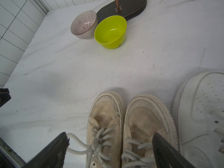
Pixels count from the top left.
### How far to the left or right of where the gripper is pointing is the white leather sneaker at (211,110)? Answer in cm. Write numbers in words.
Right sixteen centimetres.

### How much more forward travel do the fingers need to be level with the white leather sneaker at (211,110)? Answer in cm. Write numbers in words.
Five centimetres.

